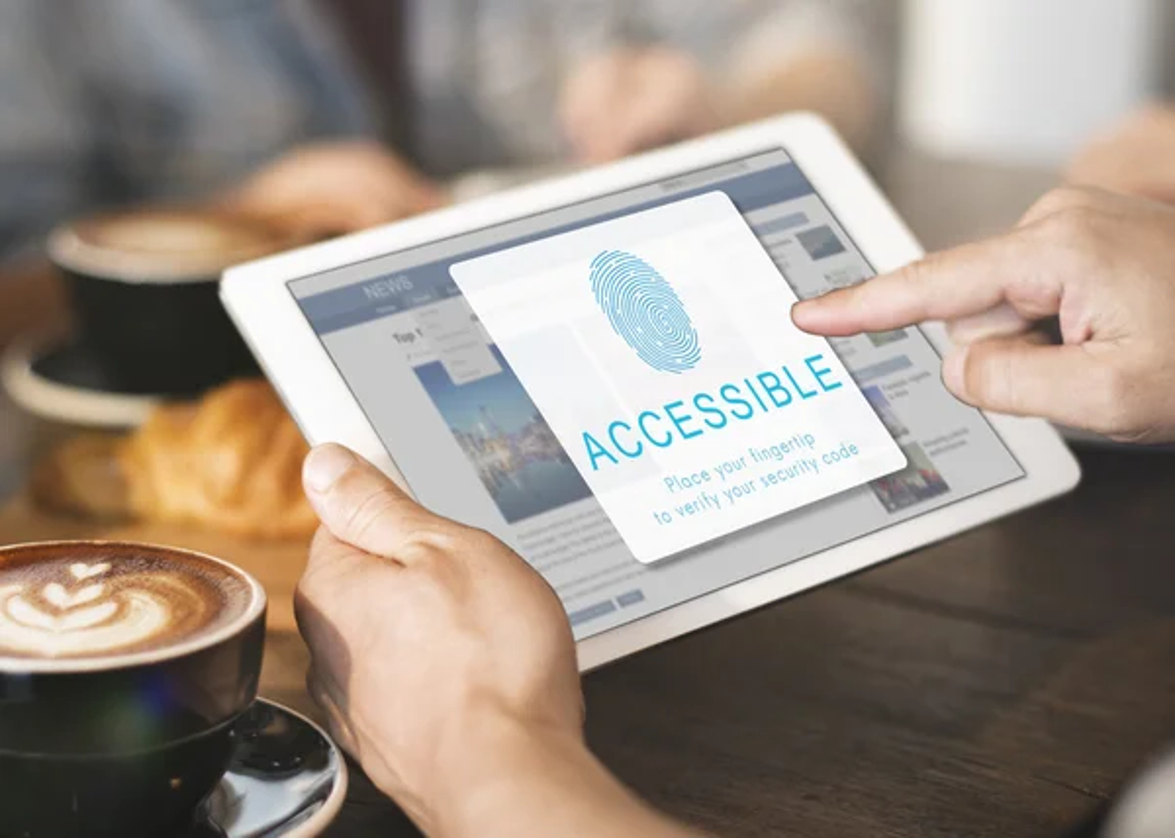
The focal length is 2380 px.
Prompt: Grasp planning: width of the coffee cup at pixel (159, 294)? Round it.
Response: 11 cm

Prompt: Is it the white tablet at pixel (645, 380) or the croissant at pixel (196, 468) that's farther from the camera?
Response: The croissant

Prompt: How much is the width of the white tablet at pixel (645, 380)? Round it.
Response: 18 cm

